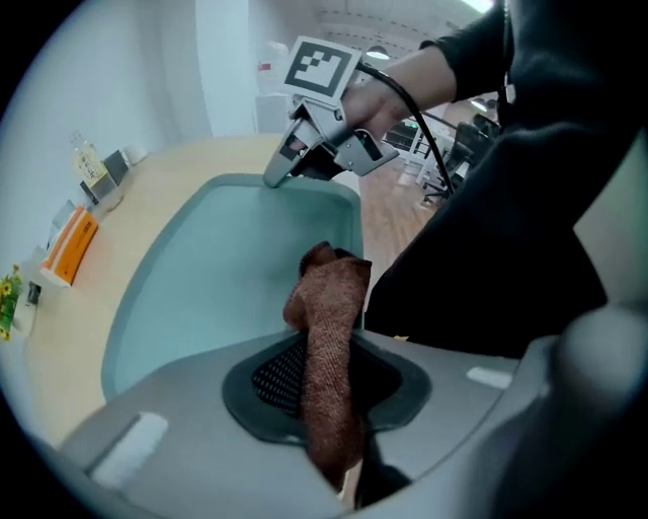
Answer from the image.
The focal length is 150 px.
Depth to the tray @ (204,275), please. 13.2 cm.
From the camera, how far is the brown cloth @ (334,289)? 10.0 cm.
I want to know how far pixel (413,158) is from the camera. 242.8 cm.
